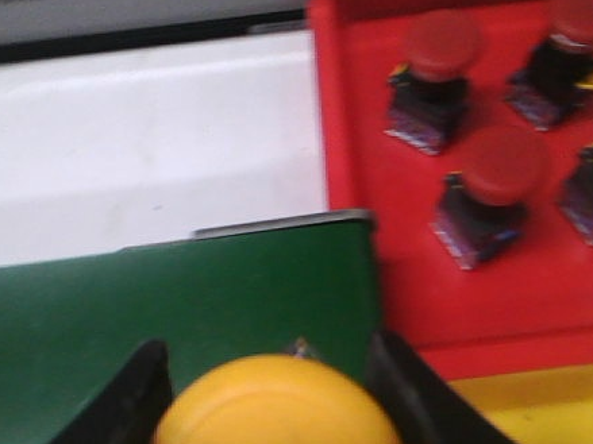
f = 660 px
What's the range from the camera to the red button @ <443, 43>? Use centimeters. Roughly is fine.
about 31 cm
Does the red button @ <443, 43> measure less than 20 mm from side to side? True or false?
false
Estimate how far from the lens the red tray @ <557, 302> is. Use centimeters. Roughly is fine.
about 33 cm
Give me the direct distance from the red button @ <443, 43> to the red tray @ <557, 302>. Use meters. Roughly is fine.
about 0.14 m
